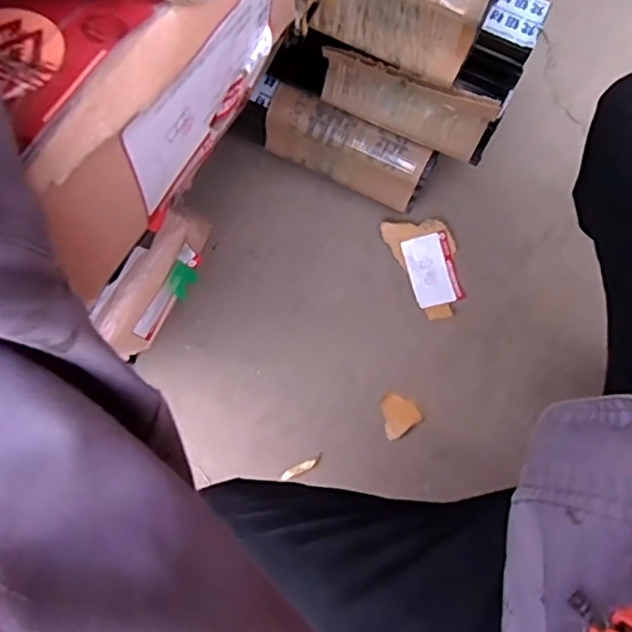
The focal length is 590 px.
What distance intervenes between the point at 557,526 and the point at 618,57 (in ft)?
2.551

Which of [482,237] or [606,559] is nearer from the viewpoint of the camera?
[606,559]

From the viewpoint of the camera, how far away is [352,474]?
0.732m

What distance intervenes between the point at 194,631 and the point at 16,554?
0.126ft

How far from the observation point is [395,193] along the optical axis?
28.61 inches

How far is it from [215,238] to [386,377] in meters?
0.288

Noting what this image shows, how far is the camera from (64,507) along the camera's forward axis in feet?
0.381

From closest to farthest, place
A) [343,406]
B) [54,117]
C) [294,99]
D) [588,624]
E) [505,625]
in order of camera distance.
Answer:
[54,117], [588,624], [505,625], [294,99], [343,406]

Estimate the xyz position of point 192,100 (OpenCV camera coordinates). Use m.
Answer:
(-0.046, -0.081, 0.217)

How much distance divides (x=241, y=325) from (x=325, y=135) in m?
0.261

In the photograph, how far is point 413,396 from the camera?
0.752 meters

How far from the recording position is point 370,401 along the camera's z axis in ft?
2.473

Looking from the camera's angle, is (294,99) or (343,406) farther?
(343,406)

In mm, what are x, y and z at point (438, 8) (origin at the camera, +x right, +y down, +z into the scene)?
(96, -242, 442)

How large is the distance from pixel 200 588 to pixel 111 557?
23 millimetres

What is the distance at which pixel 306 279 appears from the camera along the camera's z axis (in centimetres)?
77.7

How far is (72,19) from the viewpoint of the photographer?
17.3 cm

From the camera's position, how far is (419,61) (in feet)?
1.629

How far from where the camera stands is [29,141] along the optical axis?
158 millimetres

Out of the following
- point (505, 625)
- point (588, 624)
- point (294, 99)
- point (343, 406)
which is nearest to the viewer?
point (588, 624)

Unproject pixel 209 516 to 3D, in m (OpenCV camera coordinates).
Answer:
(-0.027, 0.051, 0.158)

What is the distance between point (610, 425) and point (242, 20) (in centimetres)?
26.7

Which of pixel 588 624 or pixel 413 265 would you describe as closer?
pixel 588 624
